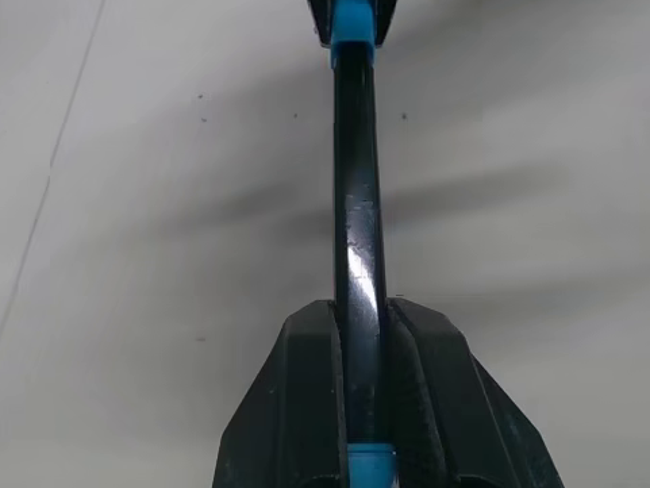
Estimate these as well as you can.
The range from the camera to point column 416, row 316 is 8.6 cm.
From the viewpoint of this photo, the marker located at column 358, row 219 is 10.1 cm away.
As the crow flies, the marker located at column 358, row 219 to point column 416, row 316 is 2.4 cm.
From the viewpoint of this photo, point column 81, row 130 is 29.5 cm away.
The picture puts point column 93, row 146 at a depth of 28.2 cm.
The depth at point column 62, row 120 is 30.8 cm.
